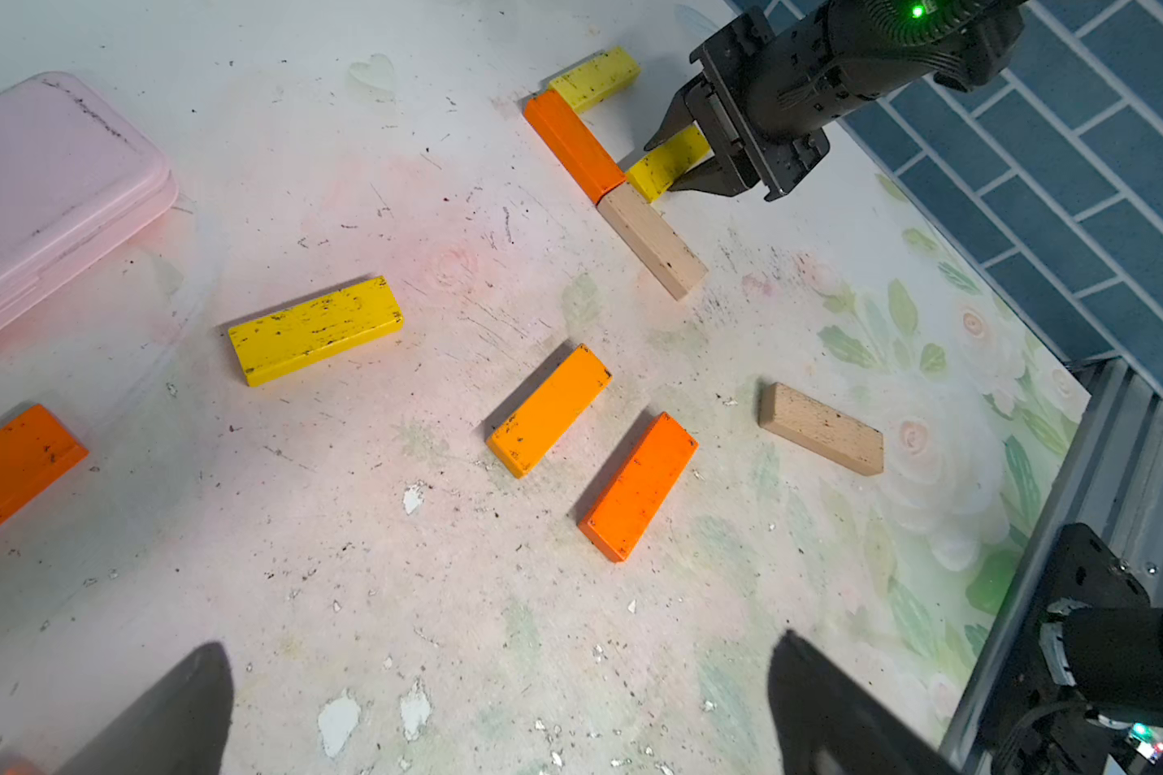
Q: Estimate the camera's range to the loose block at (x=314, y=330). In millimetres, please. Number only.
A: 299
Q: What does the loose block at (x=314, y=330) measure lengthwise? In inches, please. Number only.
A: 3
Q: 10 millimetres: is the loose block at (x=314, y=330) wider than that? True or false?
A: True
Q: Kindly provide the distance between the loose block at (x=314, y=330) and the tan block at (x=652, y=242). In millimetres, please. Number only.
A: 233
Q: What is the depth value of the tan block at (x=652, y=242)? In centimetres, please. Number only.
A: 38
